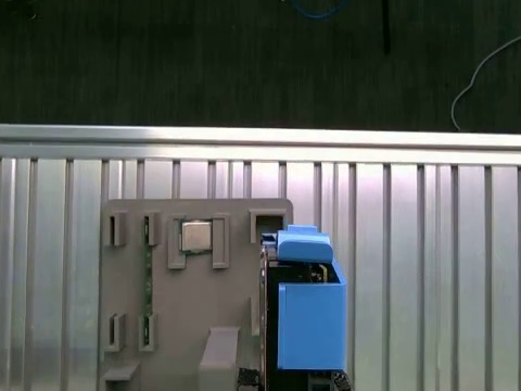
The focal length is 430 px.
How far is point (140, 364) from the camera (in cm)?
46.2
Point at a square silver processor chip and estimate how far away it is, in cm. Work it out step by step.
Pixel: (195, 236)
Opposite edges: (195, 221), (195, 252)
Size in the image = 252 − 221 = 31 px
Actual size ≈ 3.4 cm
Distance = focal length × actual size ÷ size in the image = 430 × 3.4 ÷ 31 = 47.2 cm
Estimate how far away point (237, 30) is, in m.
1.32
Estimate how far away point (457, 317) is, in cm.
48.7
